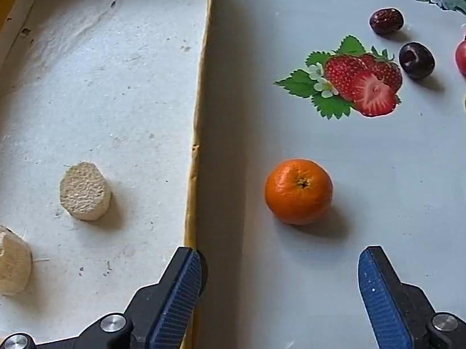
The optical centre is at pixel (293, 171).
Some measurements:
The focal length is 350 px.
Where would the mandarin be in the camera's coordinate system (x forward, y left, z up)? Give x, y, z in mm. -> (176, -10, -14)
